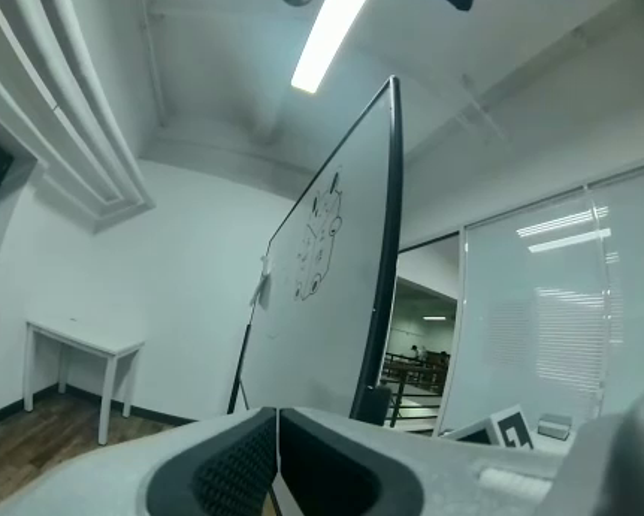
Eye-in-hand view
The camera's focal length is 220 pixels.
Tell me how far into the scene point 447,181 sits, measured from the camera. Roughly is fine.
Around 257 cm.
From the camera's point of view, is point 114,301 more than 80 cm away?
Yes.
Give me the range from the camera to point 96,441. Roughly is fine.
Point 96,441 sits about 75 cm away.
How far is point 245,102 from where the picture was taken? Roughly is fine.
Approximately 231 cm.
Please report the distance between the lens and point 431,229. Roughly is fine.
The camera is 259 cm from point 431,229.
